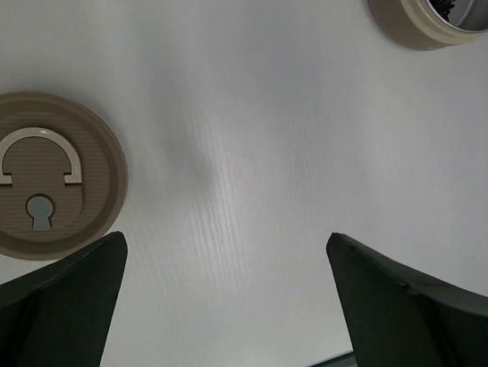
The brown-grey lid at (29,154) is at a depth of 22.9 cm.
Seen from the wrist camera, the brown-grey lid at (29,154) is offset from the fingertips by 13.4 cm to the left.
